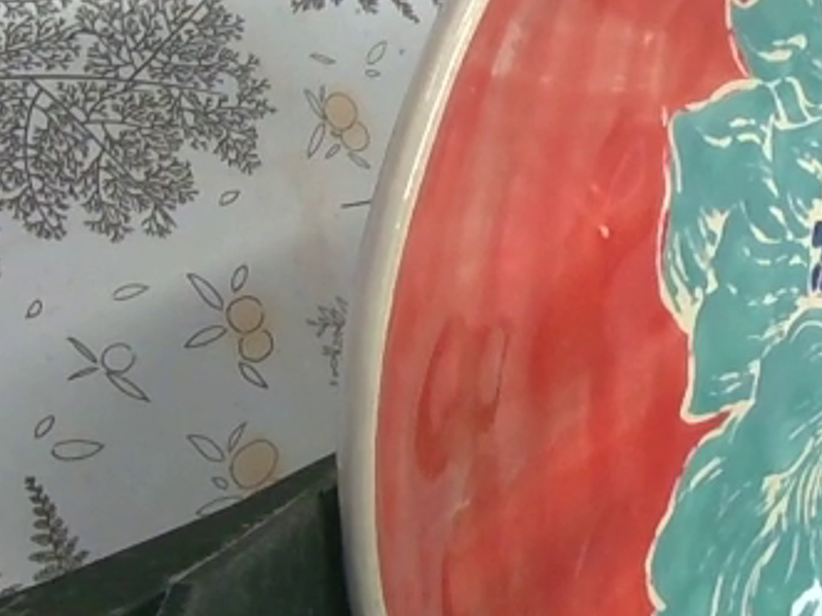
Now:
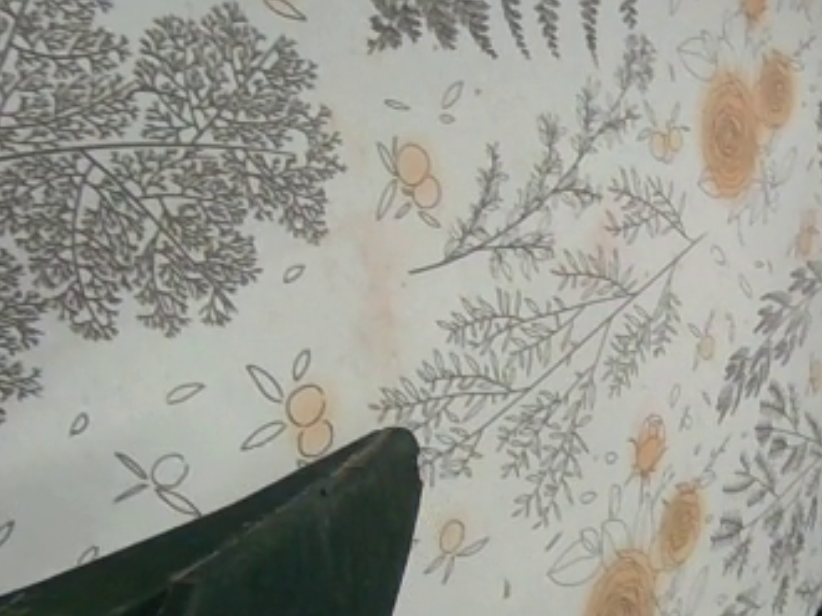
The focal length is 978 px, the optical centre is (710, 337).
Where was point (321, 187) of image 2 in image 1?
[252, 125]
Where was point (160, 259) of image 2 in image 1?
[104, 175]
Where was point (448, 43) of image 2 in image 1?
[370, 7]
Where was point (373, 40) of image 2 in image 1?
[297, 2]
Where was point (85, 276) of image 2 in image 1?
[36, 184]
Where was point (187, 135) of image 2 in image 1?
[125, 72]
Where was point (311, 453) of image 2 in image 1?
[252, 358]
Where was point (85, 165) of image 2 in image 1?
[34, 91]
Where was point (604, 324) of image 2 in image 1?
hidden
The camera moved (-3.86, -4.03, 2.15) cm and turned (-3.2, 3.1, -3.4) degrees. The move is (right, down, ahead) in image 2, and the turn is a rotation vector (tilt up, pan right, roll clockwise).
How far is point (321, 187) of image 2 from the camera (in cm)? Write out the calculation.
Same point in image 1: (252, 125)
Lens distortion: small
With the camera's turn undone = (252, 125) rotated by (3.2, -3.1, 3.4) degrees = (194, 31)
Disparity in y = 31 - 187 = -156 px
Pixels from centre = 31 - 337 = -306 px
Depth = (focal length × move down - pixels from centre × move ahead) / disparity = (978 × (-4.03) - (-306) × 2.15) / (-156) = (-3941.34 - (-657.9)) / (-156) = -3283.44 / (-156) = 21.0 cm
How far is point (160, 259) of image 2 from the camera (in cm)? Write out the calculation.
Same point in image 1: (104, 175)
Lens distortion: too large to triangulate
Estimated depth ≈ 17.8 cm
